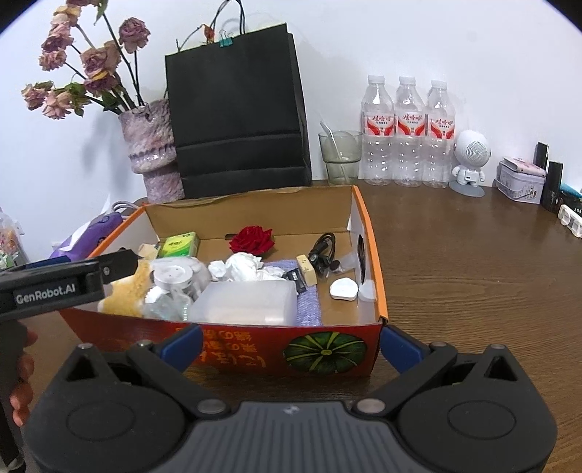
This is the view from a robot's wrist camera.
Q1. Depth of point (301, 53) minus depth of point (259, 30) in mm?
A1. 101

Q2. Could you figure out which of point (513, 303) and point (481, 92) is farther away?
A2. point (481, 92)

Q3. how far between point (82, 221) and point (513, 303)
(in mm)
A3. 1210

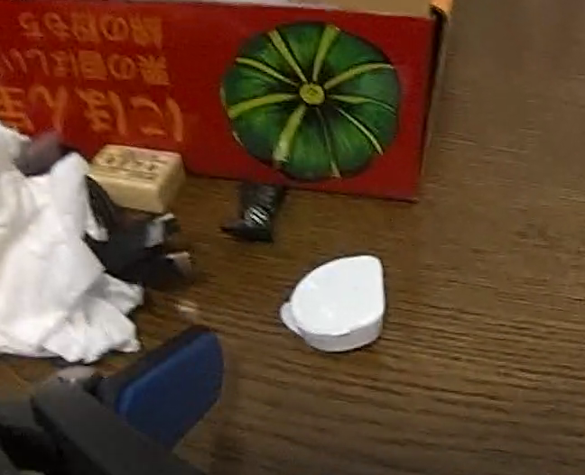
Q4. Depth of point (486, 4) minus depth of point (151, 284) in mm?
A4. 170

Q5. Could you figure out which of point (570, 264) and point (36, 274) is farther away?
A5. point (570, 264)

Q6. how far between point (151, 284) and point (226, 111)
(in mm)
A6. 64

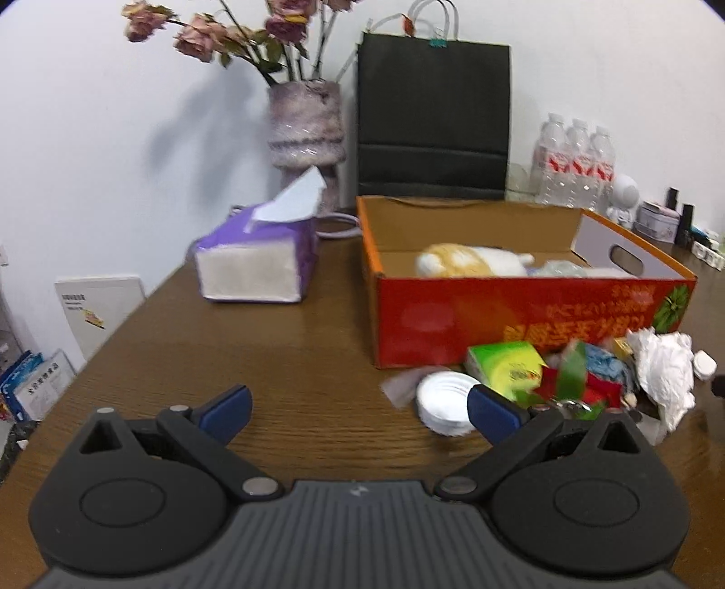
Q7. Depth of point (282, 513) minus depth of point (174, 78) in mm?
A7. -473

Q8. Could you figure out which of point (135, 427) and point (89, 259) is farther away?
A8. point (89, 259)

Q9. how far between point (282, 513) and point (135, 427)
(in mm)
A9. 60

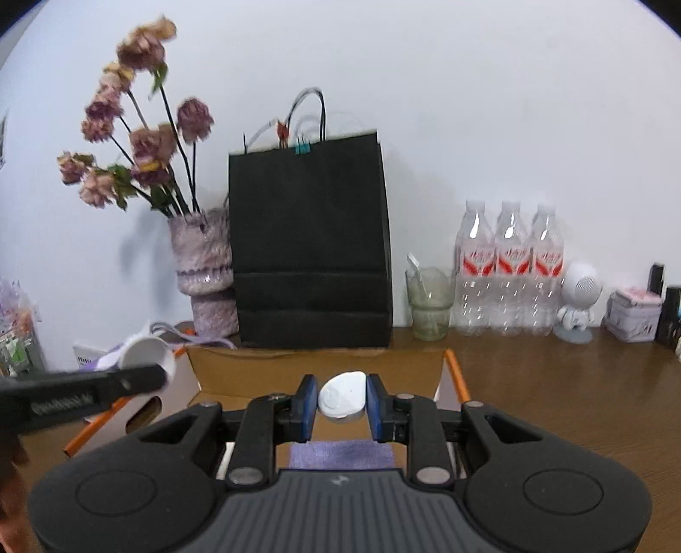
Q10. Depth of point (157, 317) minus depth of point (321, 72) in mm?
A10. 245

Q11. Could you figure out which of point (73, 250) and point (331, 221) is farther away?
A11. point (73, 250)

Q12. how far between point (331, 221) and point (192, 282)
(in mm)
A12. 275

